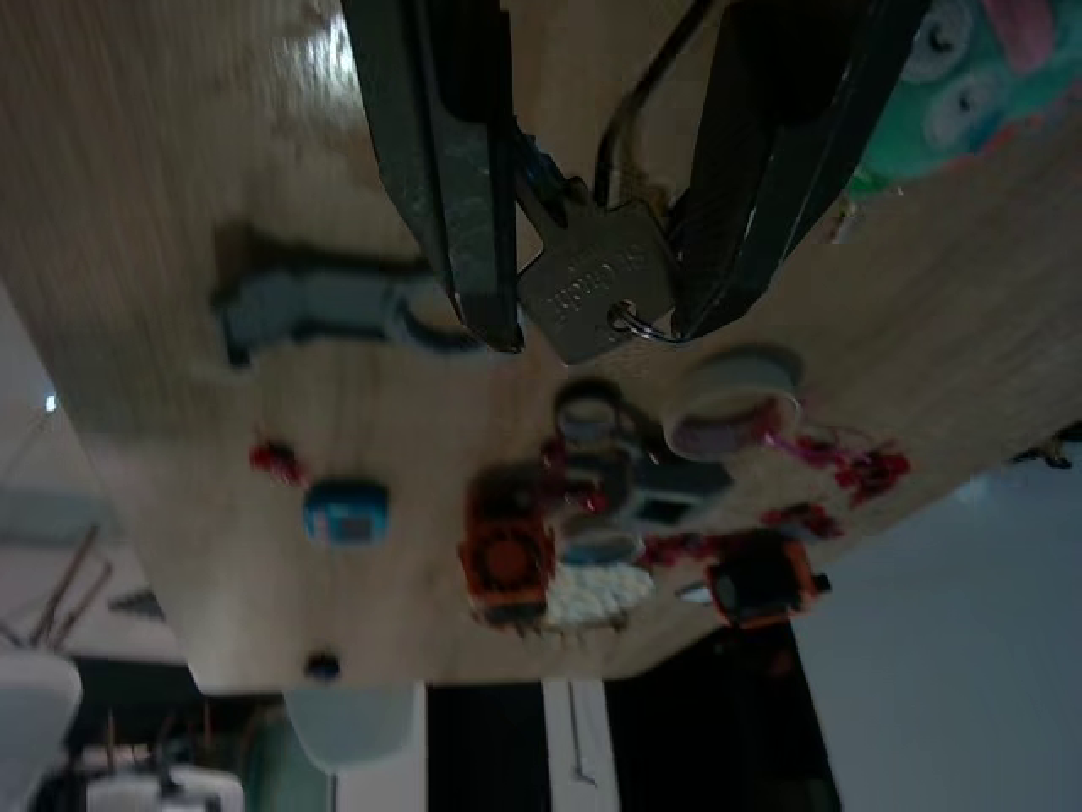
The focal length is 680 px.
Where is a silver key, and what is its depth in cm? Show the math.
Location: (602, 261)
Edges: (595, 205), (595, 356)
Size in pixels = 356 − 205 = 151 px
Real size ≈ 2.3 cm
Distance from the camera = focal length × real size ÷ size in pixels = 680 × 2.3 ÷ 151 = 10.4 cm
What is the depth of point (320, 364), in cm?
35.0
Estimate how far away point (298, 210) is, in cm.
27.0
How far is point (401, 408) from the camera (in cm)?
39.3
